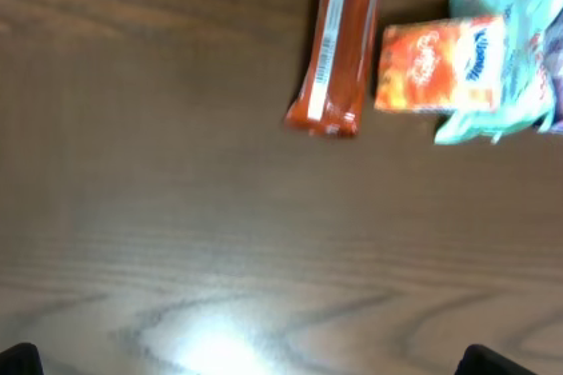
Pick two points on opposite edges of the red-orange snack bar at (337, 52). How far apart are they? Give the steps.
Actual size ≈ 3.9 cm
Edge pixels: (313, 47), (370, 59)
Size in the image = √((370 − 313)² + (59 − 47)²) = 58 px
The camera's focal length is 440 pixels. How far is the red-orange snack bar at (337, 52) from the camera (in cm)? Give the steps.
Distance = focal length × actual size ÷ size in the image = 440 × 3.9 ÷ 58 = 29.6 cm
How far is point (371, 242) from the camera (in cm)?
32.9
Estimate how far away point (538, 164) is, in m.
0.33
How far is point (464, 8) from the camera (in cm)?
28.6
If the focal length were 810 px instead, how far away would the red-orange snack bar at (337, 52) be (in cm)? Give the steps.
Distance = focal length × actual size ÷ size in the image = 810 × 3.9 ÷ 58 = 54.5 cm
